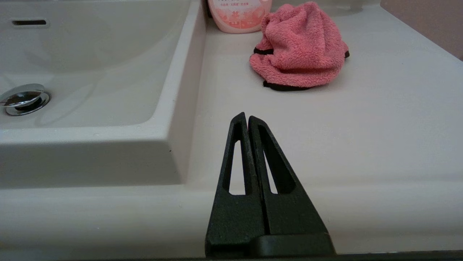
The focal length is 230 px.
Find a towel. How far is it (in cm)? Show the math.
Location: (300, 47)
Opposite edges: (256, 73), (336, 26)
Span in pixels = √((336 − 256)² + (73 − 26)²) = 93 px
Real span ≈ 12.2 cm
Depth = focal length × real span / span in pixels = 230 × 12.2 / 93 = 30.2 cm
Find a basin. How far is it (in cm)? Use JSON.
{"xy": [108, 73], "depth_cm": 42.1}
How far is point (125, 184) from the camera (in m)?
0.205
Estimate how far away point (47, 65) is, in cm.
42.6
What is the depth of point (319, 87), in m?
0.301
